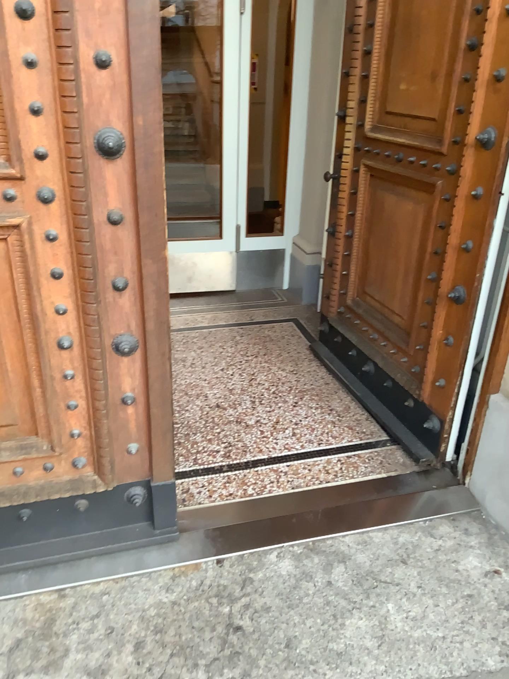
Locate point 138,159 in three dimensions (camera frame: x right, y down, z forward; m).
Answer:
(-0.29, -0.44, 1.44)

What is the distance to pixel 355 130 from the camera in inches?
107

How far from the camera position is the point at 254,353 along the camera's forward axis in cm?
336

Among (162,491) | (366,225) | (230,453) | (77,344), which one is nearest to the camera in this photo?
(77,344)

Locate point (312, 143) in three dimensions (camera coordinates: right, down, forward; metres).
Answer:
(0.41, -1.30, 3.90)

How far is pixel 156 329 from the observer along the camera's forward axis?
1680mm

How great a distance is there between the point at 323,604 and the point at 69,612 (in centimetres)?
79

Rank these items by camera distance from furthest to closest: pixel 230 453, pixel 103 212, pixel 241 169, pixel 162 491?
pixel 241 169 → pixel 230 453 → pixel 162 491 → pixel 103 212

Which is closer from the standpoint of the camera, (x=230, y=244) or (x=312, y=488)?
(x=312, y=488)

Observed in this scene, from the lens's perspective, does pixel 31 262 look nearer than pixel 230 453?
Yes

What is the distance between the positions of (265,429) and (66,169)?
1593 mm

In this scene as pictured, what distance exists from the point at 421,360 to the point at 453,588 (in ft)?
2.98

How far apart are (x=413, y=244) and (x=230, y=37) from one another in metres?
2.04

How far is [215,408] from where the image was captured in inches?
110

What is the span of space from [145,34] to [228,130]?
2511 millimetres

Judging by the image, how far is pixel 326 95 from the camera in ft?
12.6

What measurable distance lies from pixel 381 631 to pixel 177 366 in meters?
1.83

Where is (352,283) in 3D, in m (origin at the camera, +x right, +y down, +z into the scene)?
(0.52, -0.25, 2.96)

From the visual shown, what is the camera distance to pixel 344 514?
2137 mm

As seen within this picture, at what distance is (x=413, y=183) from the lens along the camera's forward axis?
2346 millimetres

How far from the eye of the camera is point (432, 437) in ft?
7.87

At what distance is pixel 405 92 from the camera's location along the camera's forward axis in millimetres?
2359
